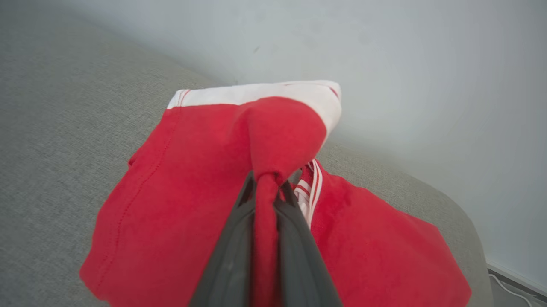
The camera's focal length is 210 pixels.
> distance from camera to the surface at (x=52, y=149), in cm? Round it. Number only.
13
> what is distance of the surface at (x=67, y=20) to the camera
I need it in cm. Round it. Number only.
17
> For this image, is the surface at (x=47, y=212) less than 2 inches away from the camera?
no
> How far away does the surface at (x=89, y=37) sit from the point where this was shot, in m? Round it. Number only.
0.17
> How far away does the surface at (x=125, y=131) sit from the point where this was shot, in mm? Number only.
150
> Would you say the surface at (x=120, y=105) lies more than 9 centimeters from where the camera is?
yes
